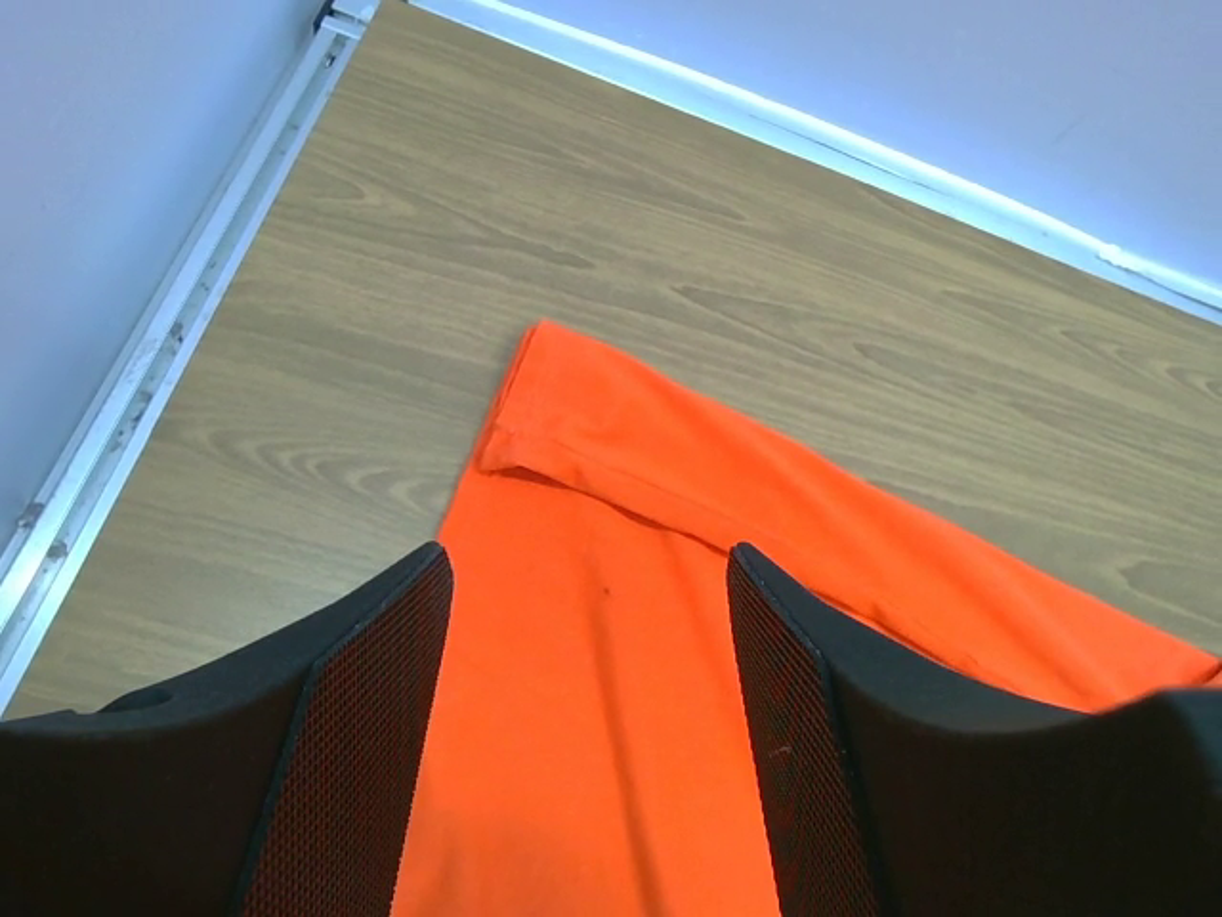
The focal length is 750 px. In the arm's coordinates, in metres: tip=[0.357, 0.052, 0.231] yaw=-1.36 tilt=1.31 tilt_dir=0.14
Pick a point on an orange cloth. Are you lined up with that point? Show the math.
Orange cloth: pixel (587, 788)
Going straight down, the gripper lands at: (483, 686)
Gap right in the picture ≈ 0.050 m
Gap up in the picture ≈ -0.043 m
Picture right, in the arm's axes = (cos(yaw), sin(yaw)) = (cos(-1.36), sin(-1.36)) = (0.209, -0.978)
Picture up, in the arm's axes = (-sin(yaw), cos(yaw)) = (0.978, 0.209)
Move = gap right · picture right + gap up · picture up = 0.050 · (0.209, -0.978) + (-0.043) · (0.978, 0.209) = (-0.032, -0.058) m
New position = tip + move = (0.357, 0.052) + (-0.032, -0.058) = (0.325, -0.006) m
Distance to move = √((-0.032)² + (-0.058)²) = 0.066 m
Lined up (within 0.02 m)? 0.066 ≥ 0.02, so no
